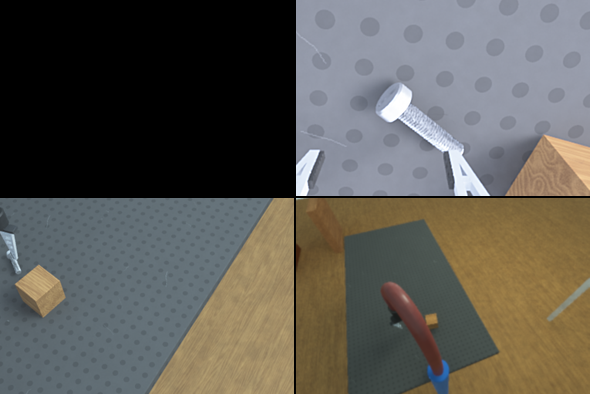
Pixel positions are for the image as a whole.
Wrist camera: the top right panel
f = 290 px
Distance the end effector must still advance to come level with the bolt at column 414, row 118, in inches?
0.5 inches.
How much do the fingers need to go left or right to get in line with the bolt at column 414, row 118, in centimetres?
1.4 centimetres right.
